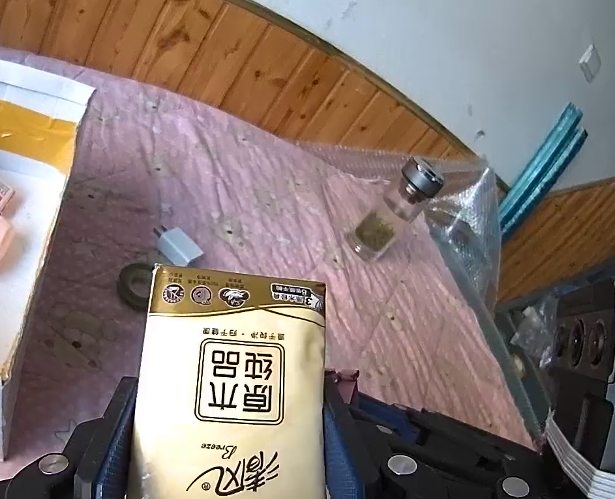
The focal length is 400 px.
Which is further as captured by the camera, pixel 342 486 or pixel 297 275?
pixel 297 275

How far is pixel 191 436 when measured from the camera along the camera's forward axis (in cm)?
9.0

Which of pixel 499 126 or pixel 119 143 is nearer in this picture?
pixel 119 143

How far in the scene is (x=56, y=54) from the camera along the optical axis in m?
0.549

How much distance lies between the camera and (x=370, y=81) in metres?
0.788

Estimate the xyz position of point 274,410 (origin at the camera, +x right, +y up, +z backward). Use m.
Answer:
(-0.008, -0.042, -0.099)

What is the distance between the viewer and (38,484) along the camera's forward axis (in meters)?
0.056

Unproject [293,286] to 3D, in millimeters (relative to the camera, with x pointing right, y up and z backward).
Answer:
(-4, -11, -119)

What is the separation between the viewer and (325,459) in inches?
3.82

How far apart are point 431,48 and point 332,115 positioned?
0.273 meters

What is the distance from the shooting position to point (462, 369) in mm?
630

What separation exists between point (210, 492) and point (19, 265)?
0.294 metres

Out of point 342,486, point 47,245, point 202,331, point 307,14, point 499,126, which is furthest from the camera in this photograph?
point 499,126

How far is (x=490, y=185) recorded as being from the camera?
3.382 feet

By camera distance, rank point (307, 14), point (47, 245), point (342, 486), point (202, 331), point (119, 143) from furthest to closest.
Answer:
point (307, 14) > point (119, 143) > point (47, 245) > point (202, 331) > point (342, 486)

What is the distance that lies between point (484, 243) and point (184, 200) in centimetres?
86.3

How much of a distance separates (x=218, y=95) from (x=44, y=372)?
2.040 feet

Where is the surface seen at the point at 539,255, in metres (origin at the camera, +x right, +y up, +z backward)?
(0.985, -0.002, -1.498)

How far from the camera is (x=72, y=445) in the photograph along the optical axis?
0.234ft

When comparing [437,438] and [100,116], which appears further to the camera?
[100,116]

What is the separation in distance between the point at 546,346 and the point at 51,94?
6.233 ft

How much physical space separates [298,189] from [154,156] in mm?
267

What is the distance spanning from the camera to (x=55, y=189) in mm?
356
